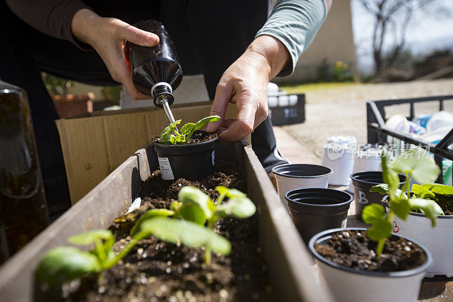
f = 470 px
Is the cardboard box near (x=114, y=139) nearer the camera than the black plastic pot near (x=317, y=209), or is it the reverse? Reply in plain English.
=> That would be the black plastic pot.
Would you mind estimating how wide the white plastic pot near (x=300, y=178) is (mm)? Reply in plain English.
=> Roughly 101 millimeters.
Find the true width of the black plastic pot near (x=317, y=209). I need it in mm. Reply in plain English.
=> 88 millimeters, roughly.
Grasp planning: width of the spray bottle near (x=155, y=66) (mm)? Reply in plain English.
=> It's about 86 millimeters across.
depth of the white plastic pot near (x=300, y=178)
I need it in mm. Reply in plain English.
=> Approximately 806 millimeters.
